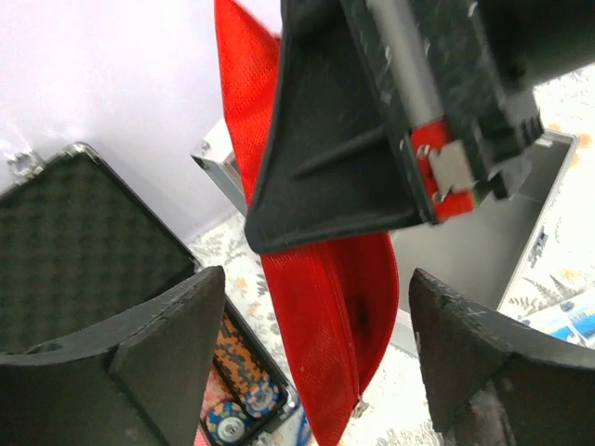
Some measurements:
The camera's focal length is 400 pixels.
**Question:** Where along the depth axis is the surface at 98,63, counting from the camera? Answer in a sentence.
**Answer:** It's roughly 15.8 inches from the lens.

**Question:** Compute the depth of the surface at 273,382 in camera coordinates. Answer in a sentence.
**Answer:** The depth is 17.0 inches.

**Question:** Looking at this photo, what's the depth of the surface at 392,381? Answer in a sentence.
**Answer:** That's 16.6 inches.

**Question:** Guess how far the surface at 490,411 is from the lens. Tell me briefly.
**Answer:** Looks like 3.0 inches.

**Question:** Say the depth of the surface at 371,280. Answer in a sentence.
**Answer:** The camera is 6.2 inches from the surface at 371,280.

**Question:** Tell me the distance between the camera and the surface at 565,139. Answer in a sentence.
**Answer:** It's roughly 15.1 inches from the lens.

**Question:** What's the depth of the surface at 497,210 in this frame? Tell me briefly.
**Answer:** About 19.1 inches.

**Question:** Give me the direct distance from the surface at 371,280 to the surface at 273,382. Answer in a sentence.
**Answer:** I get 12.6 inches.

